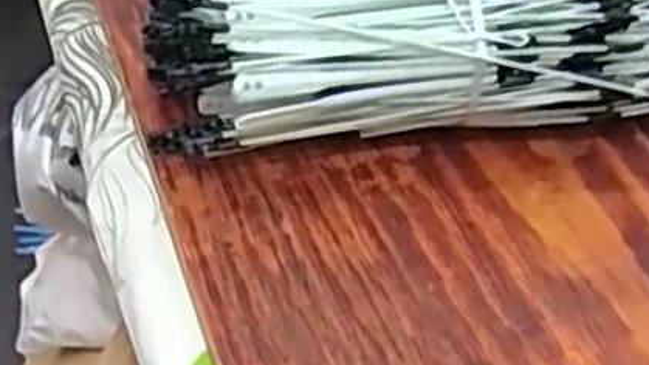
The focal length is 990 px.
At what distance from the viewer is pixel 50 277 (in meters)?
1.007

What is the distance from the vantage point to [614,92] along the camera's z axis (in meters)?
0.574

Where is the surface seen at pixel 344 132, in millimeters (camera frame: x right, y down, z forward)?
(12, -30, 595)

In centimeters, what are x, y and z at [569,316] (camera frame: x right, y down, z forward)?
(12.6, 6.9, 50.1)

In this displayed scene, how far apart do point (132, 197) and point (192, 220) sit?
2.44 inches

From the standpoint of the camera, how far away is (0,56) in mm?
2068

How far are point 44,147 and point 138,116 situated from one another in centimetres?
21.5

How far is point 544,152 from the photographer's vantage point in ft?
1.998

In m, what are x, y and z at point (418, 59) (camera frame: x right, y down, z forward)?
(0.051, -0.066, 0.538)

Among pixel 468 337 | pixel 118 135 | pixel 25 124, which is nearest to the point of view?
pixel 468 337

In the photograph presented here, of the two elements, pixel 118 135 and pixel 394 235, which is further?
pixel 118 135

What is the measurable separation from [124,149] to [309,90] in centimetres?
14.5

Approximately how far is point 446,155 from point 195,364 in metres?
0.208

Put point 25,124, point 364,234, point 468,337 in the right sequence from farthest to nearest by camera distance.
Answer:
point 25,124, point 364,234, point 468,337

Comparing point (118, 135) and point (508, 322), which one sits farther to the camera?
point (118, 135)

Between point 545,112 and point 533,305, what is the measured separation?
0.133 metres

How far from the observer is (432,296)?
50.7cm

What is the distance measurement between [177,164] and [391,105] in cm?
12.7

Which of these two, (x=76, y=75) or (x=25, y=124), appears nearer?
(x=76, y=75)

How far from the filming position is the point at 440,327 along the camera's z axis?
49.0cm

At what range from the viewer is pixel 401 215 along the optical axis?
55.7cm

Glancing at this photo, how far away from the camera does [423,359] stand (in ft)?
1.548

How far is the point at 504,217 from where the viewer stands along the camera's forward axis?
0.561m
